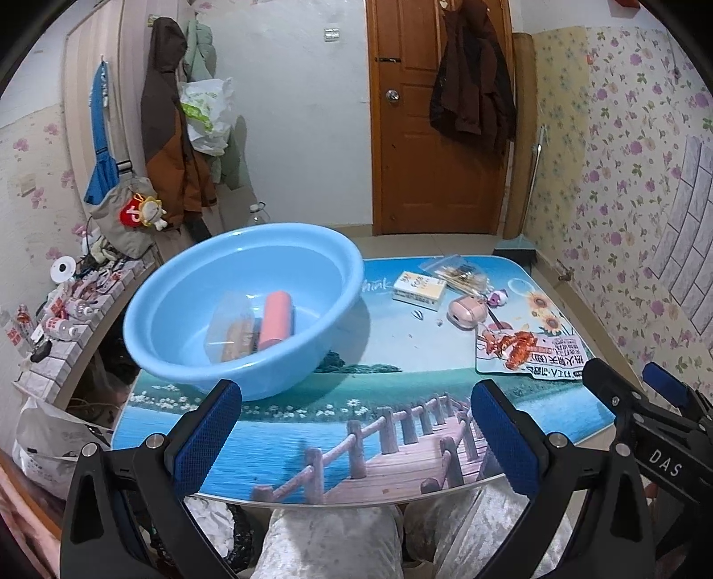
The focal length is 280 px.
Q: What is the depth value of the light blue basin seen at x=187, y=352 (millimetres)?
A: I'd estimate 284 millimetres.
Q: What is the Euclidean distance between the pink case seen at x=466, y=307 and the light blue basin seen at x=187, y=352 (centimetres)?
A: About 33.8 centimetres.
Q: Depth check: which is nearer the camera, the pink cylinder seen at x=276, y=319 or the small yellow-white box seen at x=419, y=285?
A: That's the pink cylinder.
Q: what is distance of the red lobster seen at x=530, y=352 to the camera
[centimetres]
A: The red lobster seen at x=530, y=352 sits about 26.8 centimetres away.
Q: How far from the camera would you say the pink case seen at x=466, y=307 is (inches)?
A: The camera is 12.0 inches from the pink case seen at x=466, y=307.
